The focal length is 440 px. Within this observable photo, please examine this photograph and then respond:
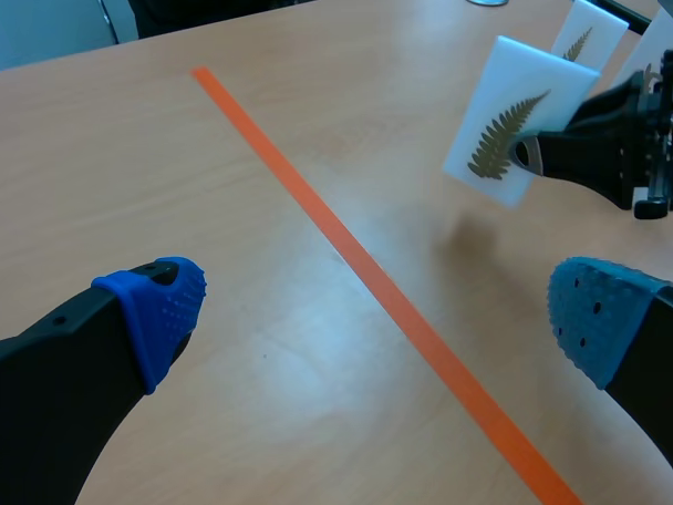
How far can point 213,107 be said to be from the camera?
17.53 inches

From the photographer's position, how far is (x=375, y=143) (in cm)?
42.5

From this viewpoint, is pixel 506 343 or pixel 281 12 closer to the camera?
pixel 506 343

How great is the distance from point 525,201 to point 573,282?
1.036 ft

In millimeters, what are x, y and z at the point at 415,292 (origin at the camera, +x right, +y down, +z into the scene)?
(59, 30, 323)

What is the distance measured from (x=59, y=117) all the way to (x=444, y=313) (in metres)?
0.405

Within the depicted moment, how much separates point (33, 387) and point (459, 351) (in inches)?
10.59

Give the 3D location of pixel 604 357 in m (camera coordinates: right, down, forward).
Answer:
(0.057, 0.022, 0.091)

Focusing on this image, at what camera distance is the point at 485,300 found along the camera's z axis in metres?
0.322

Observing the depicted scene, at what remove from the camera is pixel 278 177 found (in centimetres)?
38.9

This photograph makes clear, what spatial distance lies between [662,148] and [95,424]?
10.18 inches

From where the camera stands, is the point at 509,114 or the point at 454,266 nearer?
the point at 509,114

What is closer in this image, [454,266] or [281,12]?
[454,266]

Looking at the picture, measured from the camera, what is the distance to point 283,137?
0.422 metres

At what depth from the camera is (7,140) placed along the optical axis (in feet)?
1.318

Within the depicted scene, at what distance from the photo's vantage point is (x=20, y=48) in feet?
2.837

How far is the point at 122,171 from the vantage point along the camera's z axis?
1.264ft

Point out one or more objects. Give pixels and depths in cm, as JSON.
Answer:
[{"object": "card", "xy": [497, 102], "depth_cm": 27.8}]
